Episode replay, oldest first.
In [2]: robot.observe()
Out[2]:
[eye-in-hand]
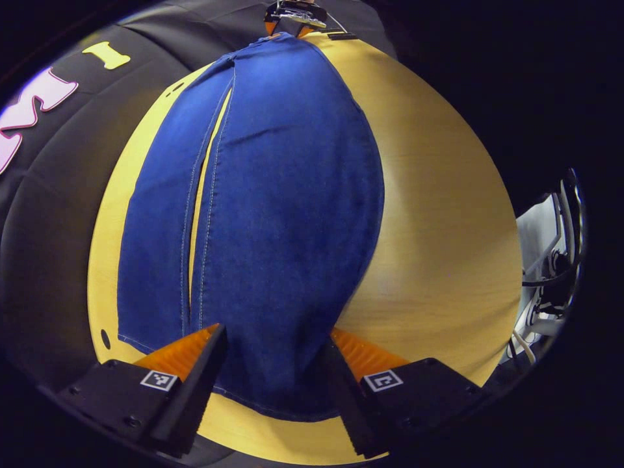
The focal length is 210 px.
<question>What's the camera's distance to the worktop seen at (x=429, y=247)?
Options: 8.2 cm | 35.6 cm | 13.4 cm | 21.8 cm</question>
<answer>13.4 cm</answer>
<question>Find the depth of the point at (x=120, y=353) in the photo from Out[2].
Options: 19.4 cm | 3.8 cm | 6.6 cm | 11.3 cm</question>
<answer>19.4 cm</answer>
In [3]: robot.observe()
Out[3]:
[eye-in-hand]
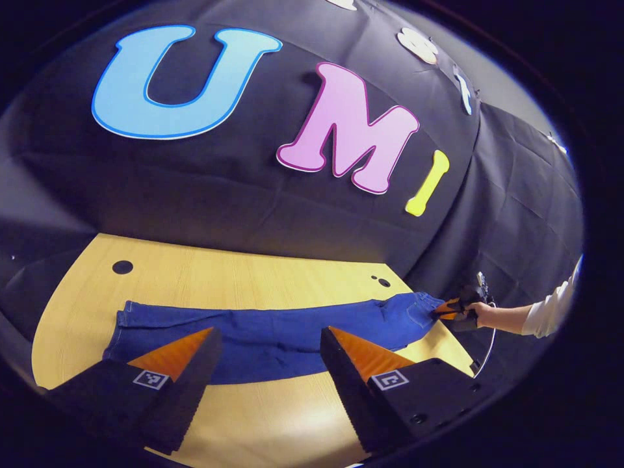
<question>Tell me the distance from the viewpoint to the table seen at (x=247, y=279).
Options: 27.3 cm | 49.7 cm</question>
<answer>49.7 cm</answer>
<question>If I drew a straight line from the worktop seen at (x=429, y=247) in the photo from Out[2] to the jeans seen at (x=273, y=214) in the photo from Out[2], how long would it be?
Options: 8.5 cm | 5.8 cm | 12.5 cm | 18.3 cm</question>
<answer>12.5 cm</answer>
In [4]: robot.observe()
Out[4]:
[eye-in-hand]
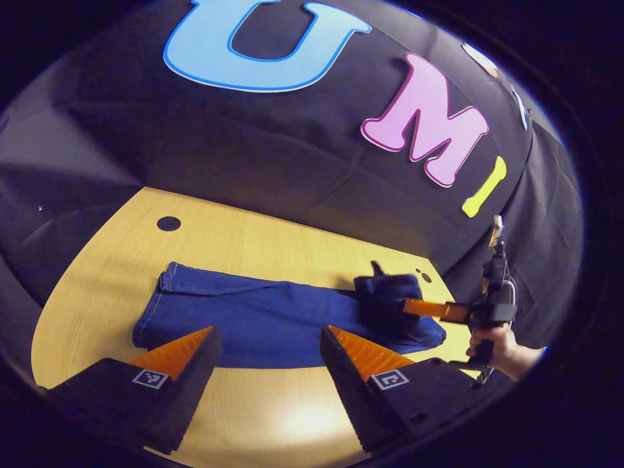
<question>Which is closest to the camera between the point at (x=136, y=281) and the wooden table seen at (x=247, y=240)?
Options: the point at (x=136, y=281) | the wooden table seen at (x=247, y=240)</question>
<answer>the point at (x=136, y=281)</answer>
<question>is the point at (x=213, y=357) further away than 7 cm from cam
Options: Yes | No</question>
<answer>Yes</answer>
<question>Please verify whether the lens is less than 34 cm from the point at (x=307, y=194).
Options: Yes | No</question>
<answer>No</answer>
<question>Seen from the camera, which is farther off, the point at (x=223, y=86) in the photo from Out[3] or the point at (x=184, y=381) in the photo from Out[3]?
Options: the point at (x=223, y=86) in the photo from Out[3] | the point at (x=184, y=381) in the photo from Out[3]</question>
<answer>the point at (x=223, y=86) in the photo from Out[3]</answer>
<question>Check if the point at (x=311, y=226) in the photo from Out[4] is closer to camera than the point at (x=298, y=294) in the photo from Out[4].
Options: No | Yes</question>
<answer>No</answer>
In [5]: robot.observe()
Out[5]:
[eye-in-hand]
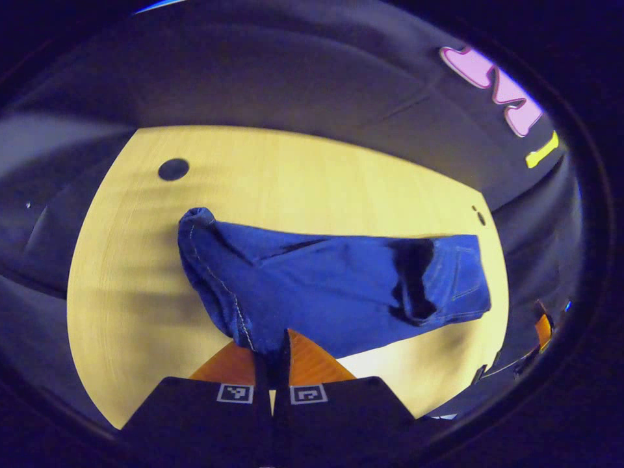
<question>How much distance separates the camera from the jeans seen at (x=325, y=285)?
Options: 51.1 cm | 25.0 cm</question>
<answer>25.0 cm</answer>
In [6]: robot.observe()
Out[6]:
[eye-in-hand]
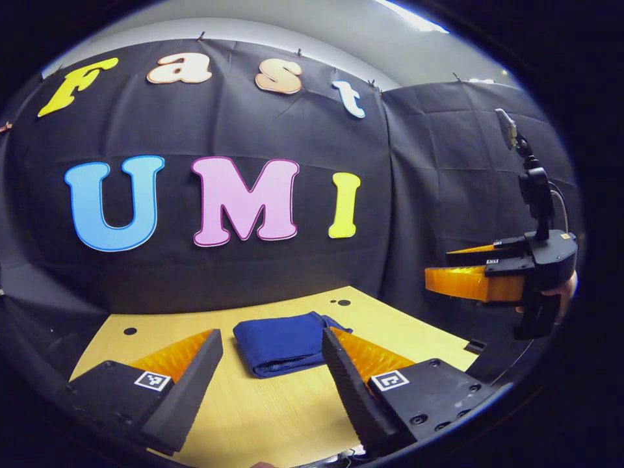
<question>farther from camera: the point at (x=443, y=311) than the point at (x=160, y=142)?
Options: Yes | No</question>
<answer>Yes</answer>
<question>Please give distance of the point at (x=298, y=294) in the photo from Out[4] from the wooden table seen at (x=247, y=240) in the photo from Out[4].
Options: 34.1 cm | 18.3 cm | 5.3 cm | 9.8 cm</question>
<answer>18.3 cm</answer>
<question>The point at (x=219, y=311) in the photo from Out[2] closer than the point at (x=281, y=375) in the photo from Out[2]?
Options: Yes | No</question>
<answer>No</answer>
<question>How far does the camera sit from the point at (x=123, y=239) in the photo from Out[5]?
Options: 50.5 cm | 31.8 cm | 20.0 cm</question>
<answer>20.0 cm</answer>
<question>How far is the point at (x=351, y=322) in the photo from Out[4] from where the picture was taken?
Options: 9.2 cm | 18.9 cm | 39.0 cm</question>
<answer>39.0 cm</answer>
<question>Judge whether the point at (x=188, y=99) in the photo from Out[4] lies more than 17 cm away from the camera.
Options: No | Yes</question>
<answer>Yes</answer>
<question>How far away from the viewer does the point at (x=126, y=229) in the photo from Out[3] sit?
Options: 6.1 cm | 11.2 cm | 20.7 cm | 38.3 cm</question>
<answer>38.3 cm</answer>
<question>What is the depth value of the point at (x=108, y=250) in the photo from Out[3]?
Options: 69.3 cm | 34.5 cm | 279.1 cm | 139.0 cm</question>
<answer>34.5 cm</answer>
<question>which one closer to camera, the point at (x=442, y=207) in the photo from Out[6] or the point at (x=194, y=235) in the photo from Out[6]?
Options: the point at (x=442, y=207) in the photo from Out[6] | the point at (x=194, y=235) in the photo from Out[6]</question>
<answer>the point at (x=194, y=235) in the photo from Out[6]</answer>
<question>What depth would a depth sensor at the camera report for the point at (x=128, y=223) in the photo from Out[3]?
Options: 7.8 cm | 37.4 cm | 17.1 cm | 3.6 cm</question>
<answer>37.4 cm</answer>
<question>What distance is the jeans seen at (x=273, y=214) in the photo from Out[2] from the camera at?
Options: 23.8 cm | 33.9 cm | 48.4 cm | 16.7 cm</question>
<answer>16.7 cm</answer>
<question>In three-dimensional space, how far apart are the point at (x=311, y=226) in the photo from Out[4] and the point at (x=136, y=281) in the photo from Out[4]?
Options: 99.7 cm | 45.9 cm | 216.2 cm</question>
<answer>45.9 cm</answer>
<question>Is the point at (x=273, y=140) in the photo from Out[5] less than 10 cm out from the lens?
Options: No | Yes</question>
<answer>No</answer>
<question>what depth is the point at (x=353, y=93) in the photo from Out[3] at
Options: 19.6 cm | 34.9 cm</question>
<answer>34.9 cm</answer>
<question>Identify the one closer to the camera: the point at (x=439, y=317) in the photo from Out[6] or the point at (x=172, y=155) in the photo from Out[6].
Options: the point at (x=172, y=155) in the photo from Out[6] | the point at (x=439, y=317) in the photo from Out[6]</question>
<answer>the point at (x=172, y=155) in the photo from Out[6]</answer>
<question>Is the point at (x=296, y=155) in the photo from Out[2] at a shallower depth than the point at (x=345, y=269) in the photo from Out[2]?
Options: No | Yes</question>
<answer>No</answer>
